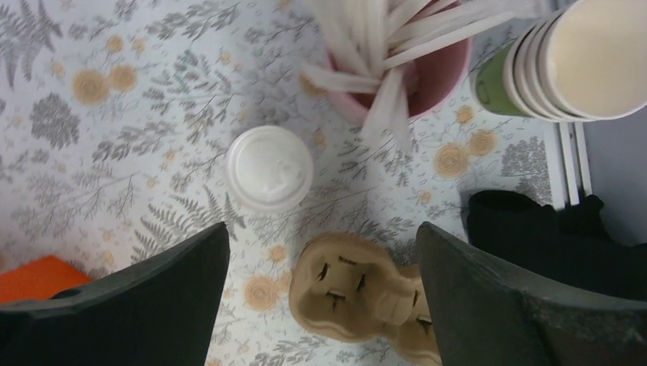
The spot at pixel column 357, row 97 or the brown pulp carrier at column 357, row 292, which one's closer? Use a full sentence.
Answer: Looking at the brown pulp carrier at column 357, row 292 and the spot at pixel column 357, row 97, what sits nearer the lens is the spot at pixel column 357, row 97.
I need to know if the spot at pixel column 26, row 190 is closer than 1 m to the camera. Return a boolean.
Answer: True
Between the spot at pixel column 418, row 37 and the spot at pixel column 485, row 217, which is further from where the shot was taken? Use a full sentence.
Answer: Of the spot at pixel column 485, row 217 and the spot at pixel column 418, row 37, the more distant from the viewpoint is the spot at pixel column 485, row 217.
